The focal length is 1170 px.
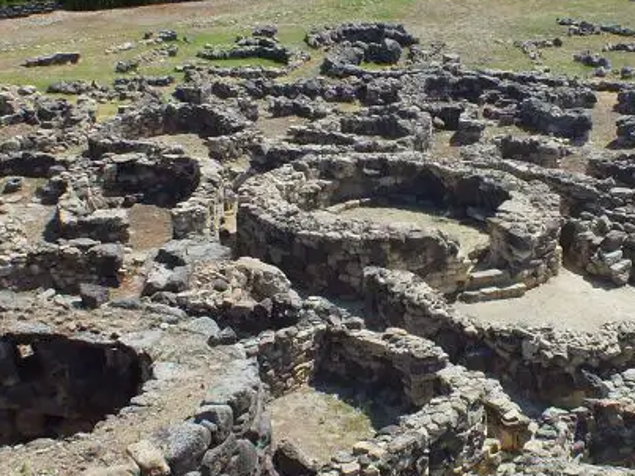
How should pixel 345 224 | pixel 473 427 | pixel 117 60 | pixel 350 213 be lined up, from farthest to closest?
pixel 117 60, pixel 350 213, pixel 345 224, pixel 473 427

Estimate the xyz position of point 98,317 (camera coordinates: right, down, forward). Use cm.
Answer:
(-254, 93, 1405)

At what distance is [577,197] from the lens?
2515cm

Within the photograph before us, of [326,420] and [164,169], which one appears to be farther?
[164,169]

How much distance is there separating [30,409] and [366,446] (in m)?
3.97

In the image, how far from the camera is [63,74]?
39.4m

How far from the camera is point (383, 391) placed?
16.1 m

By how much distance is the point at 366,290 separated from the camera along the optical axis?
19.4 metres

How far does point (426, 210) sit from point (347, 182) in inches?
72.5

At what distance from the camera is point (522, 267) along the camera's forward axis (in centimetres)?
2126

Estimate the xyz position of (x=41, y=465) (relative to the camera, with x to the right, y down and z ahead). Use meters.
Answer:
(-2.42, 2.01, 10.70)

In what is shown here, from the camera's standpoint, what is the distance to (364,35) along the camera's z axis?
44.9m

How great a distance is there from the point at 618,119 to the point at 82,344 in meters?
23.9

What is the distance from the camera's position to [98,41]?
4463 centimetres

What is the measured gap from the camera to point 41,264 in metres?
20.7

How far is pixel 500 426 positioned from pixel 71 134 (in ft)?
58.6

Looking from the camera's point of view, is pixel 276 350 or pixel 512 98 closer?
pixel 276 350

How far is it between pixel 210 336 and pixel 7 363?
2372mm

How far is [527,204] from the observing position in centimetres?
2286

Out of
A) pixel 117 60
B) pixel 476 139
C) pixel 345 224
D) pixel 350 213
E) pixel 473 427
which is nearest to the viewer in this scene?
pixel 473 427

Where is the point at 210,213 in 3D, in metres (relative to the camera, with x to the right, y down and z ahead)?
(-2.11, -0.49, 23.70)

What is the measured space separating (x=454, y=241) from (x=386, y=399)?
224 inches

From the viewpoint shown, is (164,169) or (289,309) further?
(164,169)
